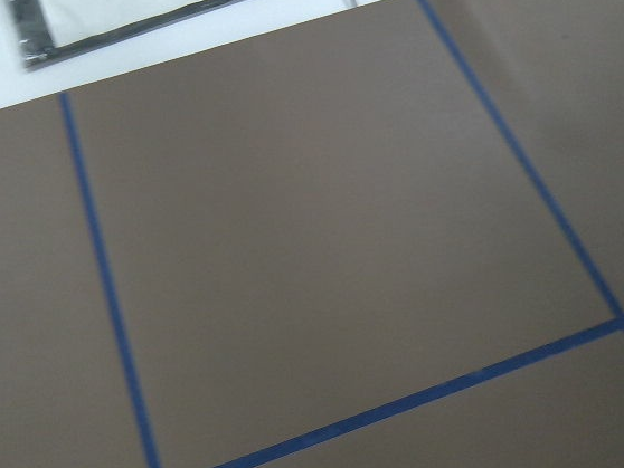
Operator: distance camera the surface at (540, 76)
Reply in plain English.
Robot: The distance between the lens and the surface at (540, 76) is 0.536 meters.
Operator: When you look at this picture and think about how far things are from the camera, which would you say is nearer, the surface at (57, 323) or the surface at (282, 47)? Reply in plain English.
Robot: Checking the surface at (57, 323) against the surface at (282, 47), the one with less depth is the surface at (57, 323).
Operator: Is it the case that the surface at (31, 285) lies farther from the camera than the surface at (371, 30)?
Robot: no
Operator: What's the distance between the surface at (31, 285) and the surface at (85, 98)? Reply in plain English.
Robot: Going straight from the surface at (31, 285) to the surface at (85, 98) covers 0.200 meters.
Operator: Which one's further back, the surface at (611, 269) or the surface at (85, 98)? Reply in plain English.
Robot: Depth comparison of the surface at (611, 269) and the surface at (85, 98): the farther is the surface at (85, 98).
Operator: how far apart the surface at (611, 269) and the surface at (282, 47)
Reply in plain English.
Robot: distance from the surface at (611, 269) to the surface at (282, 47) is roughly 0.383 meters
Operator: Estimate the true distance between the surface at (540, 76) and the surface at (57, 323). Reply in plain English.
Robot: As the crow flies, the surface at (540, 76) to the surface at (57, 323) is 0.517 meters.
